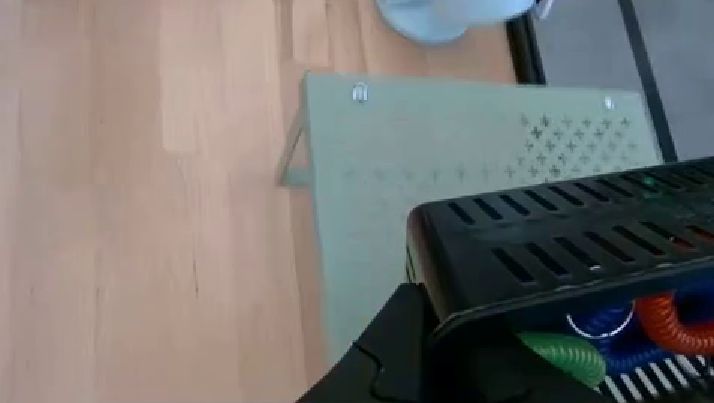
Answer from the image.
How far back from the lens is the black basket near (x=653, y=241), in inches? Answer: 3.8 inches
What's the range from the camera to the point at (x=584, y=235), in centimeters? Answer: 10.1 centimeters
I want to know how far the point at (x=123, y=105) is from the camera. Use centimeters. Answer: 38.1 centimeters
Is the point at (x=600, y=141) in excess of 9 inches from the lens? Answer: Yes
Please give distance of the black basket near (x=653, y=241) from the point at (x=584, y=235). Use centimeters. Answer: 1.3 centimeters
